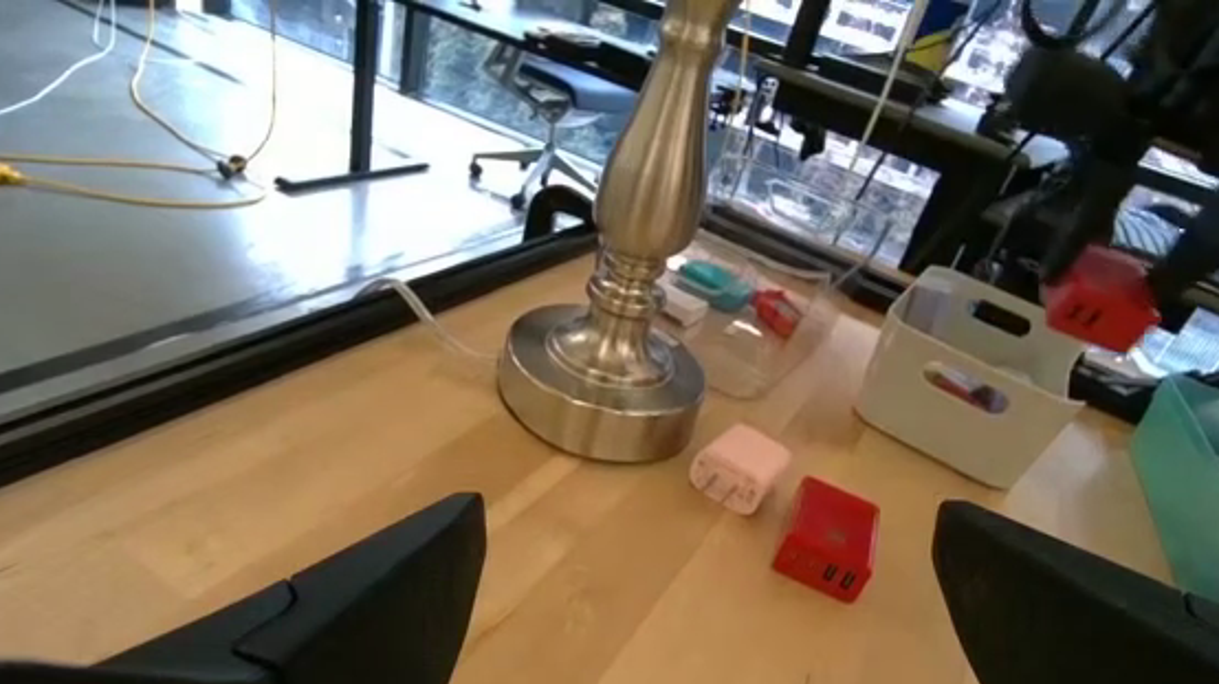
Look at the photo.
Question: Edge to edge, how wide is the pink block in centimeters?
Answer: Approximately 5 centimetres.

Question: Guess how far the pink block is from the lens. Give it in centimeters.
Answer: Approximately 39 centimetres.

